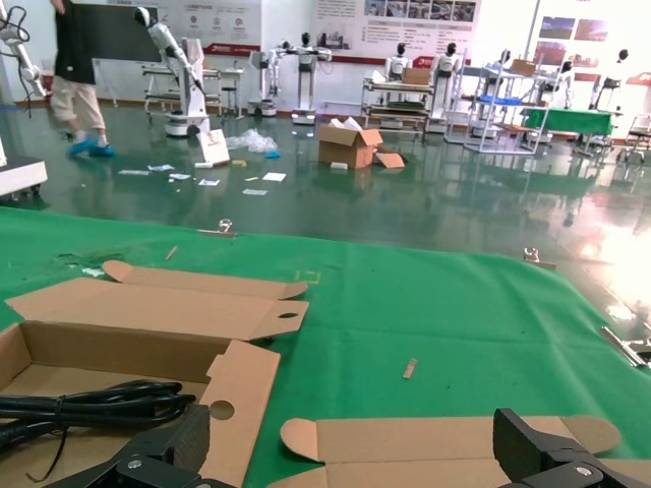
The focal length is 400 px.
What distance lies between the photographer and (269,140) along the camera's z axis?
4.61m

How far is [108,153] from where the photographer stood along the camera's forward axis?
12.812ft

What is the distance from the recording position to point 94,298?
1.561ft

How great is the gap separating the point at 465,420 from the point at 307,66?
5.64 m

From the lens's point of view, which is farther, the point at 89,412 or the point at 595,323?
the point at 595,323

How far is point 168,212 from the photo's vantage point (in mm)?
2797

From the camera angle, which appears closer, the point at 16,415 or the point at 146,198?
the point at 16,415

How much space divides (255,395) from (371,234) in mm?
2432

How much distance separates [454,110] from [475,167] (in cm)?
135.0

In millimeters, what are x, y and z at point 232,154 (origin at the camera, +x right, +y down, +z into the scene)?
(-1014, -988, 4243)

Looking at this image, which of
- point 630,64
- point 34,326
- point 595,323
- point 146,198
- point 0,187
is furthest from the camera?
point 630,64

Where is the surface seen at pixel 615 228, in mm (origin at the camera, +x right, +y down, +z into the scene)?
(2198, -141, 3007)

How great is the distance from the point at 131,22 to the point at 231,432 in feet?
16.11

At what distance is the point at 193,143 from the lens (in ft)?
14.71

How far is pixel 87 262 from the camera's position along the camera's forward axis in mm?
619

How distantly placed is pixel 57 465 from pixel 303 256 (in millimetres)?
448

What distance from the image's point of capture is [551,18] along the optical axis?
4936 millimetres

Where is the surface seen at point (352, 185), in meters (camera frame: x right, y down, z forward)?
(0.224, -0.554, 3.620)

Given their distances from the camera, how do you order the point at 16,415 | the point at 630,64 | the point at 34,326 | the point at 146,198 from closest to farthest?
1. the point at 16,415
2. the point at 34,326
3. the point at 146,198
4. the point at 630,64

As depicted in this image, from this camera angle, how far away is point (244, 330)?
0.42 meters

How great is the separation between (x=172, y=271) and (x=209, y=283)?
67mm

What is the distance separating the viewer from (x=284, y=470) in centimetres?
32.4
